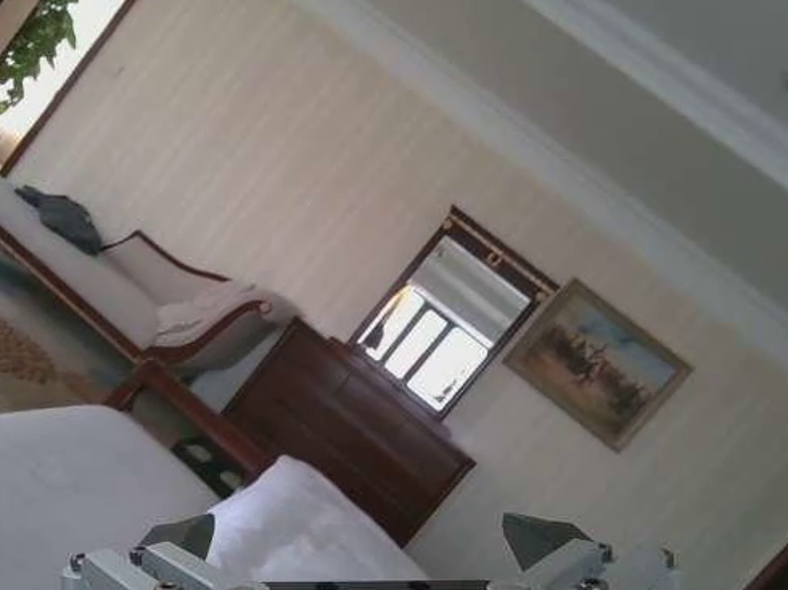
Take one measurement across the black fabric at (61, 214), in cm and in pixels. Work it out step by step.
Real span: about 55.9 cm
Edge pixels: (21, 187), (104, 243)
Span in the image = sqrt((104 - 21)^2 + (243 - 187)^2) = 100 px
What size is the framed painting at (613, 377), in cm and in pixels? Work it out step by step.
Real span: about 79.9 cm
Edge pixels: (539, 319), (655, 410)
Span in the image = sqrt((655 - 539)^2 + (410 - 319)^2) = 147 px
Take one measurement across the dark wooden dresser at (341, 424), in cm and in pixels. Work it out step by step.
Real span: about 113.5 cm
Edge pixels: (262, 363), (440, 501)
Span in the image = sqrt((440 - 262)^2 + (501 - 363)^2) = 225 px
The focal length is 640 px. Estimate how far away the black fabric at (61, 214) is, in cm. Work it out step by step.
Depth = focal length * real span / span in the image = 640 * 55.9 / 100 = 357.8 cm
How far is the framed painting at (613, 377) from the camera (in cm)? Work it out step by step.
Depth = focal length * real span / span in the image = 640 * 79.9 / 147 = 347.9 cm
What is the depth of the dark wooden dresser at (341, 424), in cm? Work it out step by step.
Depth = focal length * real span / span in the image = 640 * 113.5 / 225 = 322.8 cm
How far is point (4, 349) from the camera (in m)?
2.634
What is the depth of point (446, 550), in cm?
359.0
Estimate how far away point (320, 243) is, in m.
3.693
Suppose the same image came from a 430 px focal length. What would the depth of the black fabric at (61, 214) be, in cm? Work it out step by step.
Depth = focal length * real span / span in the image = 430 * 55.9 / 100 = 240.4 cm
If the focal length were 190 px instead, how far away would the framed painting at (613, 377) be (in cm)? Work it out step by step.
Depth = focal length * real span / span in the image = 190 * 79.9 / 147 = 103.3 cm
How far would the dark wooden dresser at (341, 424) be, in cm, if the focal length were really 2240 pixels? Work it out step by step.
Depth = focal length * real span / span in the image = 2240 * 113.5 / 225 = 1130.0 cm
